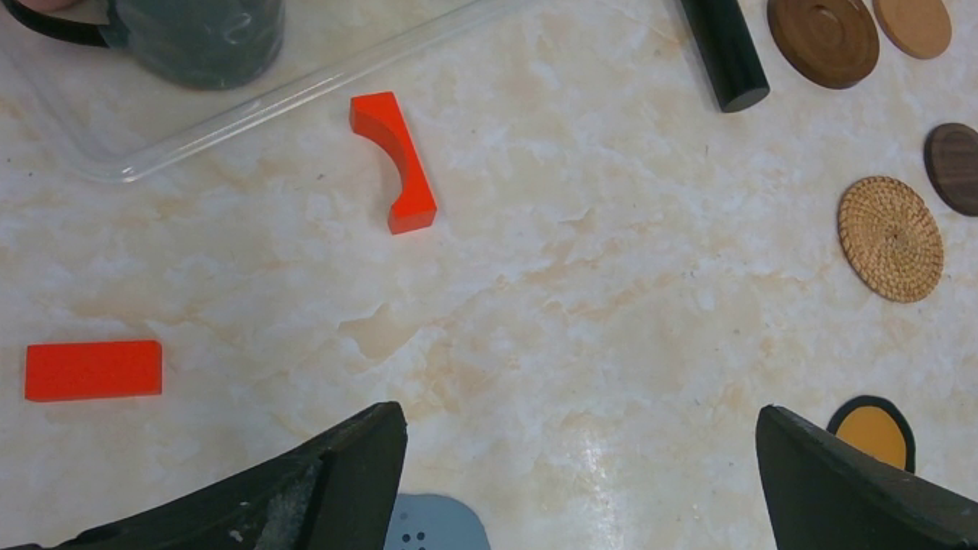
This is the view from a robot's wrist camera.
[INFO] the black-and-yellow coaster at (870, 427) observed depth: 45 centimeters
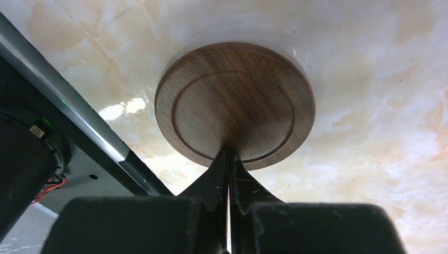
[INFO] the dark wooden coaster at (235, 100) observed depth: 12 centimeters
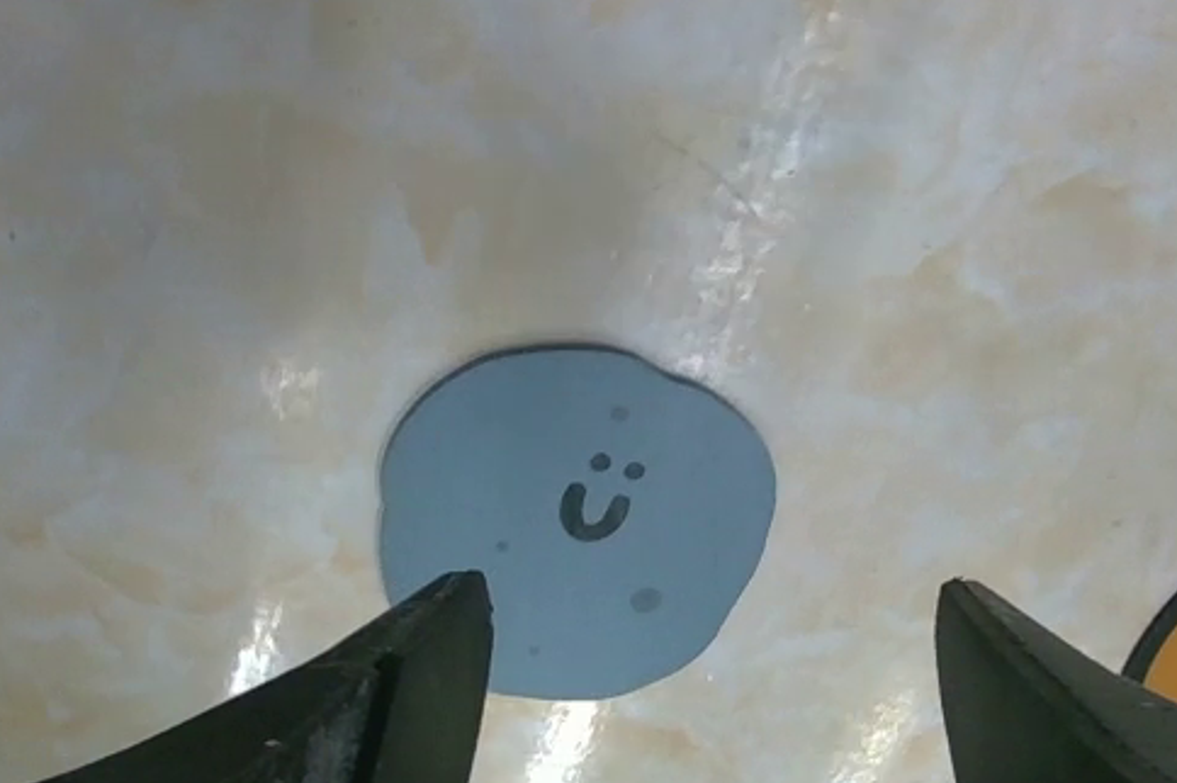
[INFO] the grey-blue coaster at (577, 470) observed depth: 21 centimeters
